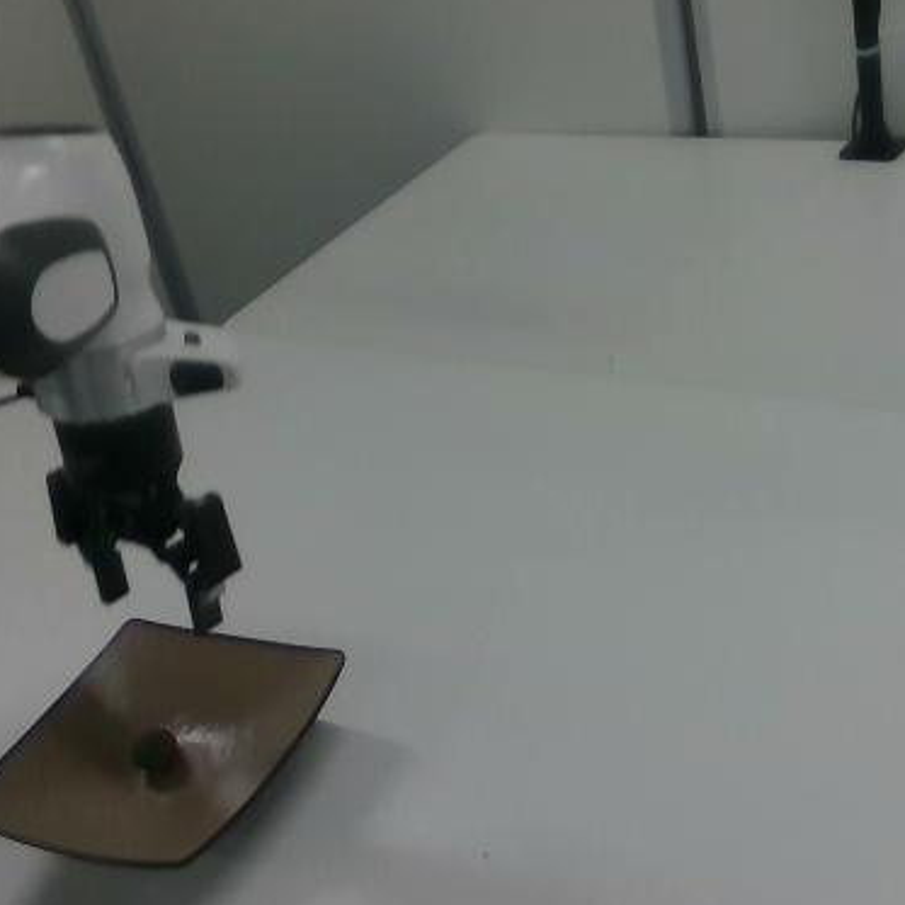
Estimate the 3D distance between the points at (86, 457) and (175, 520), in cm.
7.8
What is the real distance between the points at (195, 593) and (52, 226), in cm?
27.6
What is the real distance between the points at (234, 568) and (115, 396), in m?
0.142
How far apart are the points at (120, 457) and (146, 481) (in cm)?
2.5
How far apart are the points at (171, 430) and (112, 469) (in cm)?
4.6
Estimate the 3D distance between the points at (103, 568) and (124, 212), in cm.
27.7
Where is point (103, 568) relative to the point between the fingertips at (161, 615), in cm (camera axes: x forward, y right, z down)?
0.4, -4.2, -3.2
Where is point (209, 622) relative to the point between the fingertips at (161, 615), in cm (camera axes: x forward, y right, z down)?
-3.9, 4.4, 0.1
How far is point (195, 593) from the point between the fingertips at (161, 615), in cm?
6.1
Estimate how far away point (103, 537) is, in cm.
101.1
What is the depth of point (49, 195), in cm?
84.1
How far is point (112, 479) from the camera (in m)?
0.946
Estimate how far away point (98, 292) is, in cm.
85.1
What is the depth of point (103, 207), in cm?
87.6
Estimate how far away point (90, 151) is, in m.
0.866
